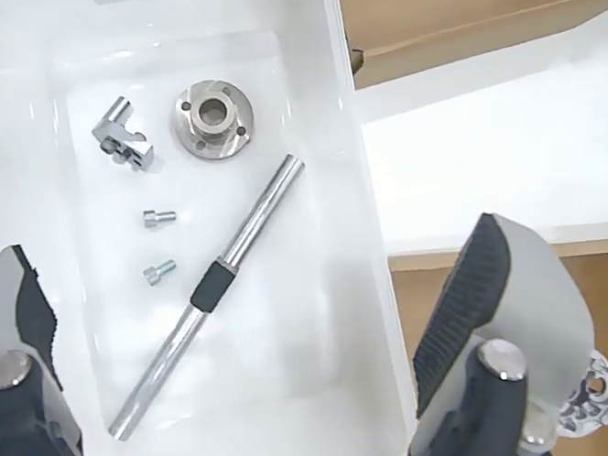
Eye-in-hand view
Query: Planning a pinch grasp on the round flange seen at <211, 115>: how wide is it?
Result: 57 mm.
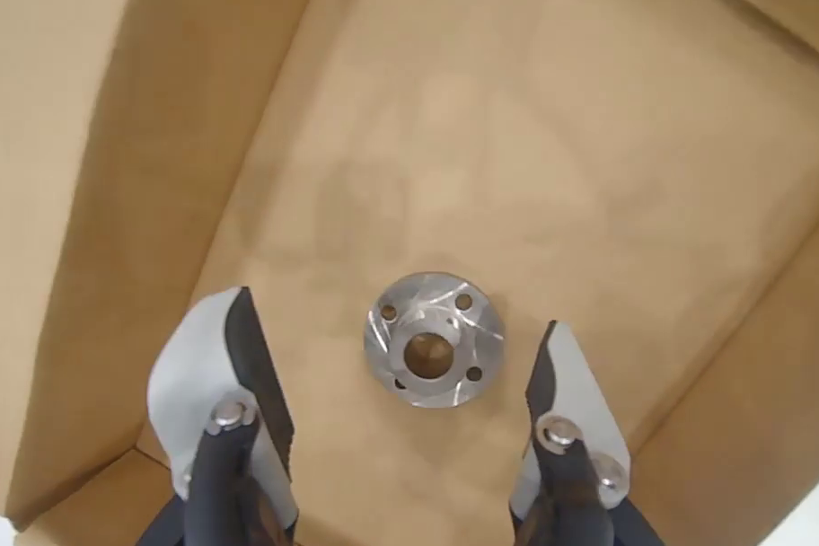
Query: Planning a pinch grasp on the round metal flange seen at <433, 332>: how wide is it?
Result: 56 mm.
